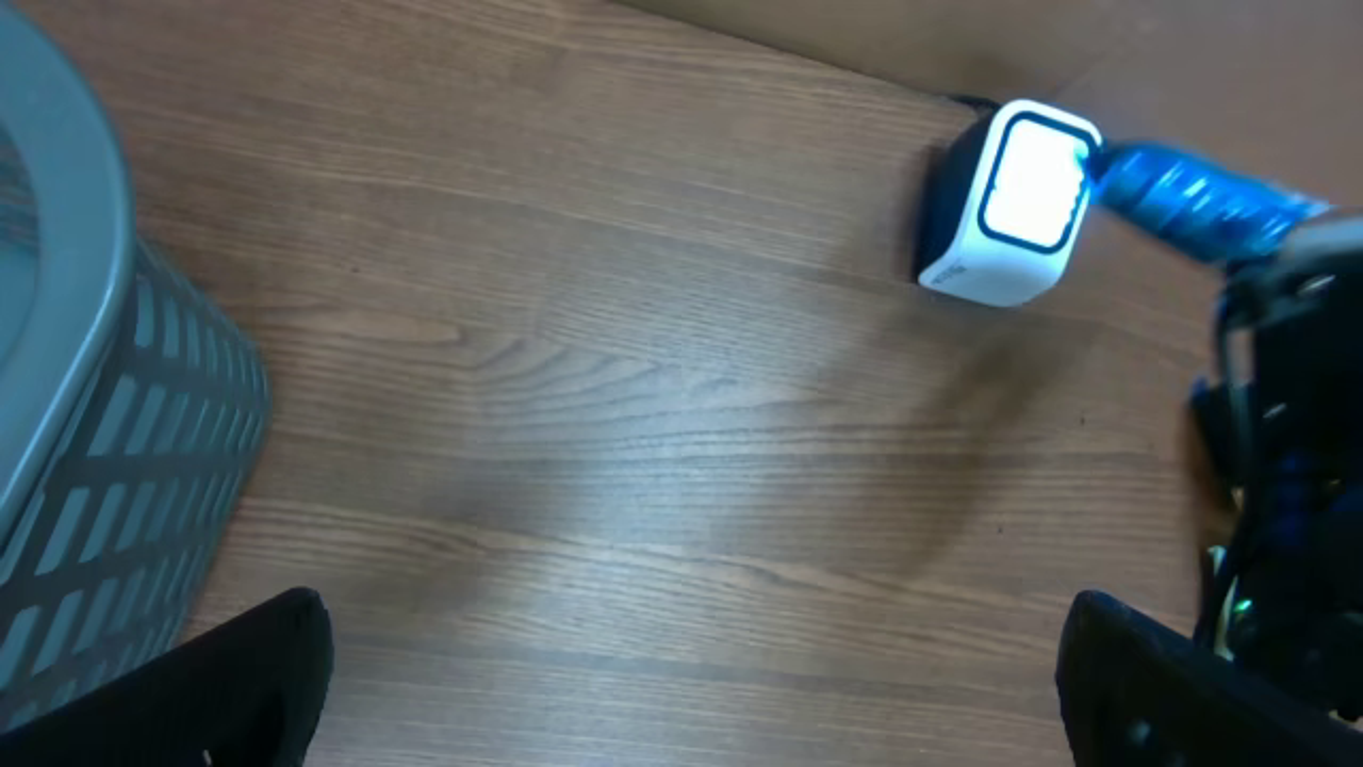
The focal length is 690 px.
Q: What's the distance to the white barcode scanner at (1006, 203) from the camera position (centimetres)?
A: 46.0cm from the camera.
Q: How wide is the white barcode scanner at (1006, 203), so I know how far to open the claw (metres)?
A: 0.112m, roughly.
